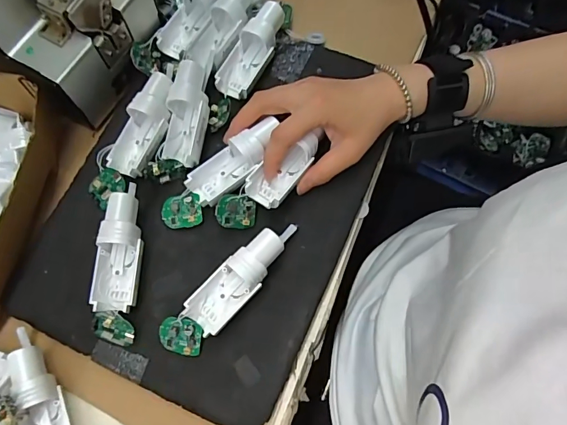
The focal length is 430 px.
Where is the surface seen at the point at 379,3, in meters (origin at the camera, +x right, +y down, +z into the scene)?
(0.105, -0.230, 0.473)

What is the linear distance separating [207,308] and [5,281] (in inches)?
6.84

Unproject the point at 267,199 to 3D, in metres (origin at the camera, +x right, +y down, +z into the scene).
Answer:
(-0.014, -0.011, 0.363)

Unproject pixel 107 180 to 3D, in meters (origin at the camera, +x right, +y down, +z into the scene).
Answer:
(-0.155, -0.028, 0.370)

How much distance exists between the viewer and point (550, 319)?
212 millimetres

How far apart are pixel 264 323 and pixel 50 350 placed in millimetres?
177

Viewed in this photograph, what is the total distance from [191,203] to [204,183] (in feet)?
0.07

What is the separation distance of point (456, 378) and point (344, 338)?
19.3cm

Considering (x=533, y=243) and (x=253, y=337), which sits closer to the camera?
(x=533, y=243)

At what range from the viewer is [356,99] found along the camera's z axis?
351 mm

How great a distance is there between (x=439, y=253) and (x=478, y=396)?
16.6 cm

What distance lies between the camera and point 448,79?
1.168 ft

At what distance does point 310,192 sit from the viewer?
369mm

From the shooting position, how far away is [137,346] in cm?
33.6

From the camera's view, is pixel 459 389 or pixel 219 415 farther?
pixel 219 415

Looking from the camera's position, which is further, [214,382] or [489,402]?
[214,382]

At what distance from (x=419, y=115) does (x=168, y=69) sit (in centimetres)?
23.0

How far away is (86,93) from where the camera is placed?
1.195 feet

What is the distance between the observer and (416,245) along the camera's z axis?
0.42m

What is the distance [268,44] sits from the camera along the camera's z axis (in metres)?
0.39

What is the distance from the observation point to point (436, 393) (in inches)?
9.49

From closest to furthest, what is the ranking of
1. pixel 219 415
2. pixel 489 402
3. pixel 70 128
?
pixel 489 402 → pixel 219 415 → pixel 70 128

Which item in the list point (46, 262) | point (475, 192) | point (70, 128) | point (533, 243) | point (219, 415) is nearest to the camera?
point (533, 243)
